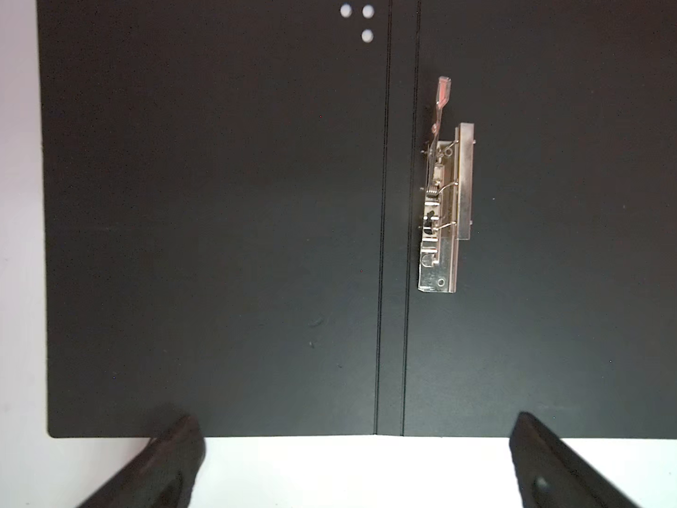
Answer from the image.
sideways and up-down fingertip shift to the metal clip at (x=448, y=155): right by 72 millimeters; up by 50 millimeters
remaining stroke from fingertips to the metal clip: 166 millimeters
